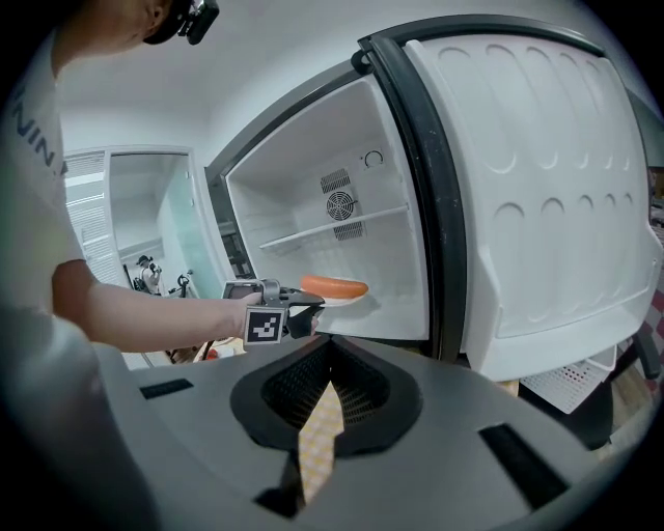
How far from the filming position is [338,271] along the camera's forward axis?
0.50 meters

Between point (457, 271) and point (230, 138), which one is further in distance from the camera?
point (230, 138)

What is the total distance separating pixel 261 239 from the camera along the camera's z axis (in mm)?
387

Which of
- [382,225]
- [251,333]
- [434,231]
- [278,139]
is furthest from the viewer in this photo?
[382,225]

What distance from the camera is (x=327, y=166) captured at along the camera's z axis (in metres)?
0.39

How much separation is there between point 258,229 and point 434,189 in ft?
1.26

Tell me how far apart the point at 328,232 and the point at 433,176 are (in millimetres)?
366

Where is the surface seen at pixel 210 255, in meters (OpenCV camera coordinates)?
(-1.259, -0.069, 1.382)

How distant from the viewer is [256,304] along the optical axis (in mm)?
227

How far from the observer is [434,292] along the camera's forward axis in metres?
0.16

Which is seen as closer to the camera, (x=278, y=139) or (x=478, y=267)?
(x=478, y=267)

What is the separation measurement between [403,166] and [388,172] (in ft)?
0.68

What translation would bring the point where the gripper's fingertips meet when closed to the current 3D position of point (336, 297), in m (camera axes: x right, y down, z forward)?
(0.016, 0.023, 0.232)

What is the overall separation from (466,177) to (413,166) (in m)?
0.06

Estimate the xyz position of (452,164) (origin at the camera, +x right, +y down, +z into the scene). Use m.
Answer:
(0.105, -0.086, 0.105)

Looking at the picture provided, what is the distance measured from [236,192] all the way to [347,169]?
0.932ft

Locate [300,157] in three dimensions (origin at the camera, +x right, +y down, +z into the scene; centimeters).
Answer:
(-7.4, -24.2, 31.9)

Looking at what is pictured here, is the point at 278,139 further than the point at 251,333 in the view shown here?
Yes

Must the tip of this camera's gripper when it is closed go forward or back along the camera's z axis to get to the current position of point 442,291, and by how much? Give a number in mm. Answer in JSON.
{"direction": "forward", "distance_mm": 42}

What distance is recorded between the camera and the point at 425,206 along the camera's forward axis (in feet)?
0.45

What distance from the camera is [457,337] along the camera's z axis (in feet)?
0.49

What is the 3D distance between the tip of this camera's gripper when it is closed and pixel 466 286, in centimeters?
14.8

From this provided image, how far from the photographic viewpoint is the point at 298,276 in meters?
0.48

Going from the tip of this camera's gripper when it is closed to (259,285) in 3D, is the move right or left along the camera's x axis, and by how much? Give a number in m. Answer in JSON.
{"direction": "left", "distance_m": 0.116}

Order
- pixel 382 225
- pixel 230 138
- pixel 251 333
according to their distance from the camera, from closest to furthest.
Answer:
pixel 251 333 → pixel 382 225 → pixel 230 138

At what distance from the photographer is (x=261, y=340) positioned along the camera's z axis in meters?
0.18

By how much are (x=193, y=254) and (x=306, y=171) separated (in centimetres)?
198.0
